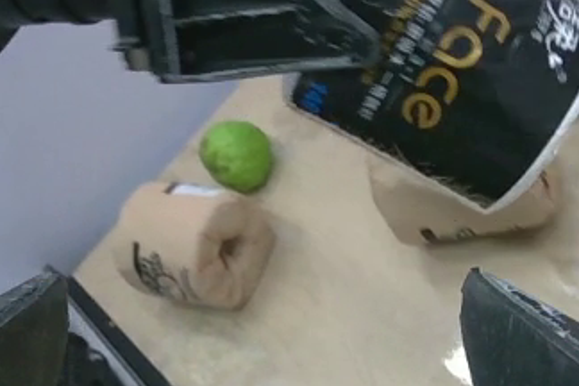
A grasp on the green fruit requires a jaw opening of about 7.9 cm.
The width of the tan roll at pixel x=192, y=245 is 14.5 cm.
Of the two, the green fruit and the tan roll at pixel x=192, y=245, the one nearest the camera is the tan roll.
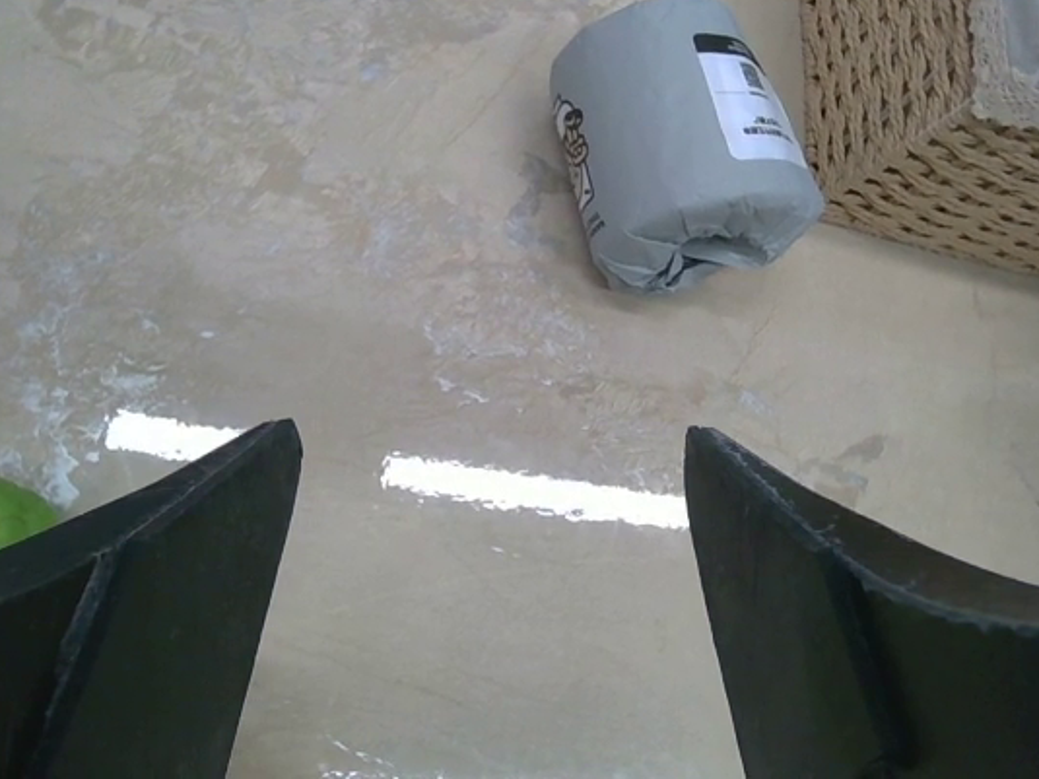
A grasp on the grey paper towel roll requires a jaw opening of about 10.6 cm.
